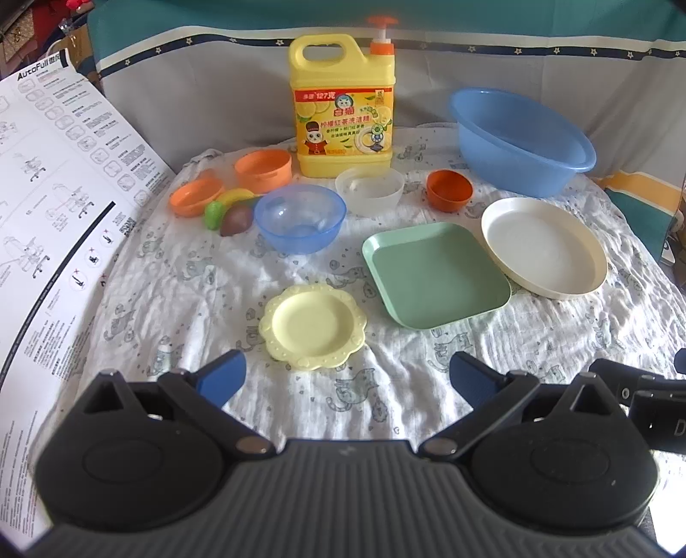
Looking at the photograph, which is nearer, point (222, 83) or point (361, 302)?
point (361, 302)

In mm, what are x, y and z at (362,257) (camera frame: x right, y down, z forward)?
(18, -21, 365)

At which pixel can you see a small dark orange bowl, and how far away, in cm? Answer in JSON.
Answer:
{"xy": [448, 195], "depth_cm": 43.2}

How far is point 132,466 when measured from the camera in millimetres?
45

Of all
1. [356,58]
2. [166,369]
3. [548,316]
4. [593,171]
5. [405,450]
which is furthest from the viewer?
[593,171]

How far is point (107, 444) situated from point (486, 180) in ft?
1.773

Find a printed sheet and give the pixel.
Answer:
(55, 205)

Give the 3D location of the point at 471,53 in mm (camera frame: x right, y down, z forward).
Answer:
(234, -414, 456)

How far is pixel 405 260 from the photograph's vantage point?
35.8 centimetres

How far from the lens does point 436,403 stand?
0.784ft

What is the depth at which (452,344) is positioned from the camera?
281mm

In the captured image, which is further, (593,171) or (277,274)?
(593,171)

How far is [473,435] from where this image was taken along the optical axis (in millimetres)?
64

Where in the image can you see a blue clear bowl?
(299,218)

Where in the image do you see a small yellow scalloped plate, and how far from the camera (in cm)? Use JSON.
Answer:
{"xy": [312, 325], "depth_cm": 29.8}

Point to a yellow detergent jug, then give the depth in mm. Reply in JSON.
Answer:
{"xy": [343, 110], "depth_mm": 408}

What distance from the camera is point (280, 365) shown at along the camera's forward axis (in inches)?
10.70

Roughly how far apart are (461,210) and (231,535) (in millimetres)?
447

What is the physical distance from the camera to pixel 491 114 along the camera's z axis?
52.7 centimetres

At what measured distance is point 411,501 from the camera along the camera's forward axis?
45mm

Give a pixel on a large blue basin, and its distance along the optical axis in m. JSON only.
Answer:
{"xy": [520, 139], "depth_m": 0.540}

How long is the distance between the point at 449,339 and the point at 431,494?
0.831 feet

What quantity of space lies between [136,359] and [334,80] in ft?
1.385
